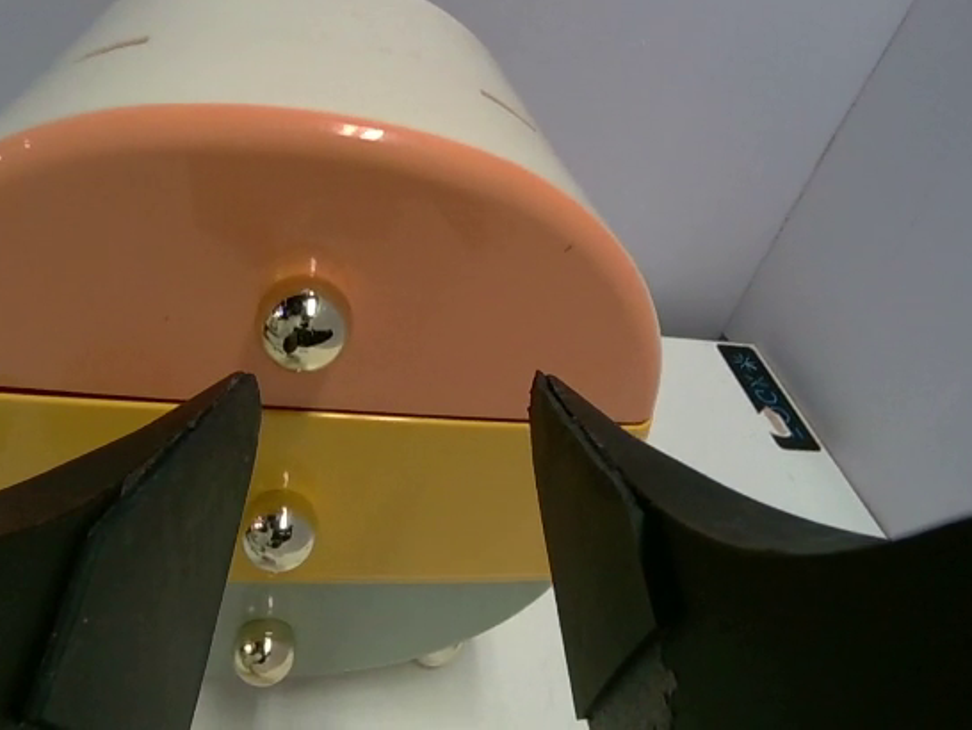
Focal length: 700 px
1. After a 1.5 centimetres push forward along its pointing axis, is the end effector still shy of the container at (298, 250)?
Yes.
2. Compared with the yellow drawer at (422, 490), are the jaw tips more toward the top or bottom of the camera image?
Top.
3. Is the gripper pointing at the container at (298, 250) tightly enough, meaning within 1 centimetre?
No.
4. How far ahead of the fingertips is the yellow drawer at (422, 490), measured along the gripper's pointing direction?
10 millimetres.
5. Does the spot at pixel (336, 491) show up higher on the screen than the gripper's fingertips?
No.
